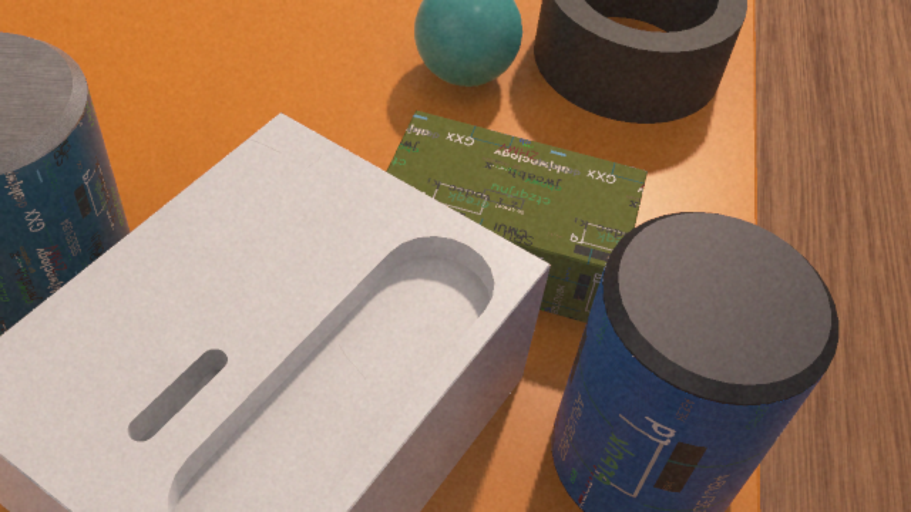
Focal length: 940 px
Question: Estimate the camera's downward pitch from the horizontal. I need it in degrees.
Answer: 51°.

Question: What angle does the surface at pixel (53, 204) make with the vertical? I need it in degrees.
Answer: 0°.

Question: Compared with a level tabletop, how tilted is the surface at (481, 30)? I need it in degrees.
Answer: 52°.

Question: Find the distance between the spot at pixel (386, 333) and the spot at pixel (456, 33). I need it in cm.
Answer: 19.8 centimeters.

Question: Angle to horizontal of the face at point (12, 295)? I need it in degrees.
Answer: 90°.

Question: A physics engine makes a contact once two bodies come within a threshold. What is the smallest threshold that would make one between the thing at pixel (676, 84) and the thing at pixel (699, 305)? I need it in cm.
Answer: 15.9 centimeters.

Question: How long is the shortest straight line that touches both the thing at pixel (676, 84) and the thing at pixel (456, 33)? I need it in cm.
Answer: 1.4 centimeters.

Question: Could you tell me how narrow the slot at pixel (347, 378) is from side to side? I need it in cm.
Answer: 4.1 centimeters.

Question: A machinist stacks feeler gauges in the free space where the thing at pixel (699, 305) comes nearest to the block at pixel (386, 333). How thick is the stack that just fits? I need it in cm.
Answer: 2.1 centimeters.

